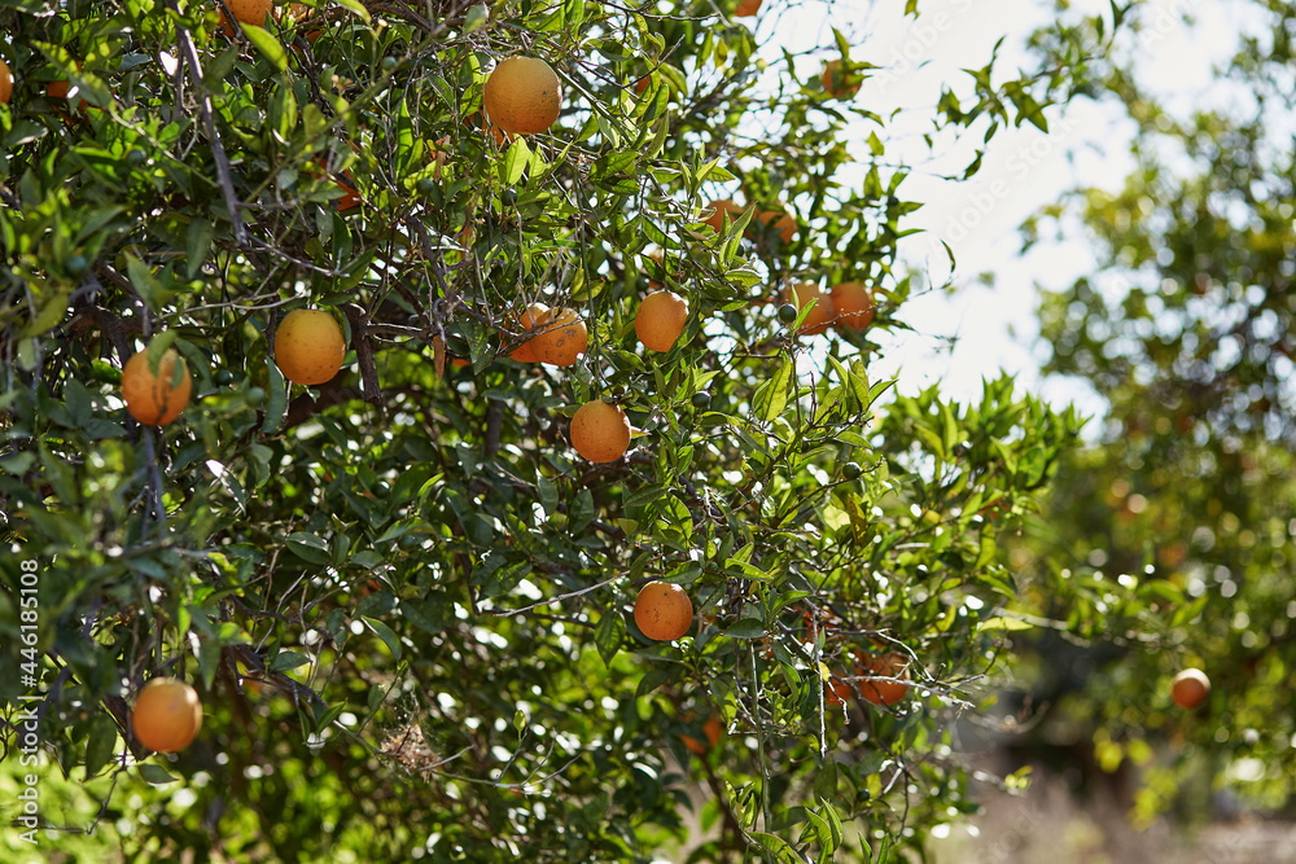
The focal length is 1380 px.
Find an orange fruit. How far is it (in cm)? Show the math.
Position in the image: (522, 96)
Edge pixels: (482, 91), (561, 100)
Size in the image = √((561 − 482)² + (100 − 91)²) = 80 px
Actual size ≈ 7.6 cm
Distance from the camera = focal length × actual size ÷ size in the image = 1380 × 7.6 ÷ 80 = 131.1 cm
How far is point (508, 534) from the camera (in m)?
1.551
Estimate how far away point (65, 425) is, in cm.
124.2
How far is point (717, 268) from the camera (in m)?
1.408
